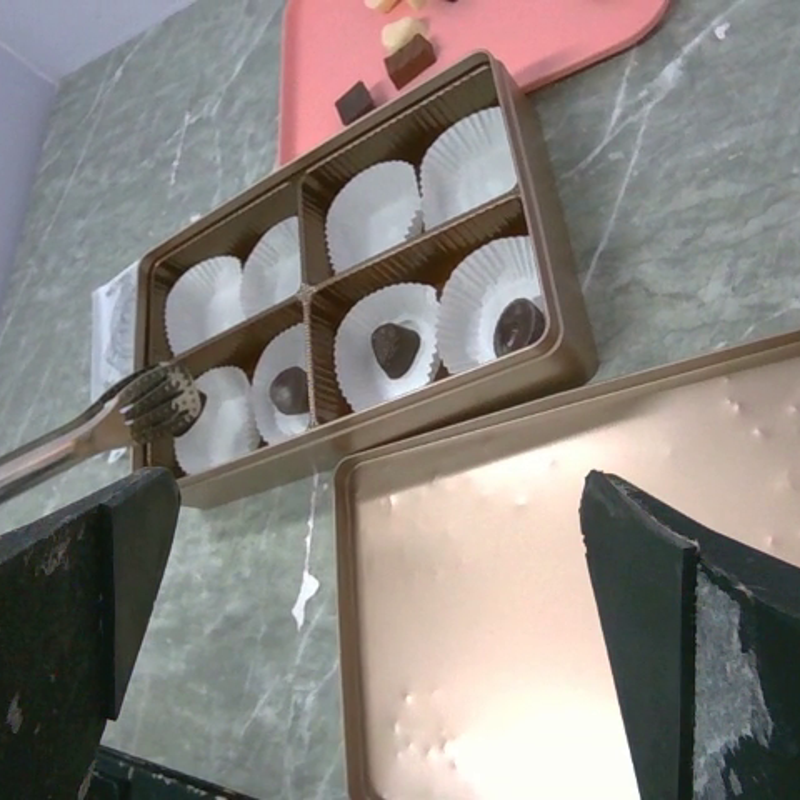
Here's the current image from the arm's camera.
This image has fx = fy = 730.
Q1. Which way must the camera pan, left or right, for the tray at 795,434 to arrive at the middle of the frame?
1. left
2. right
A1. 2

Q2. If the robot grabbed at the view's centre and missed the tray at 795,434, which way should the next attempt move, right or left?
1. right
2. left
A2. 1

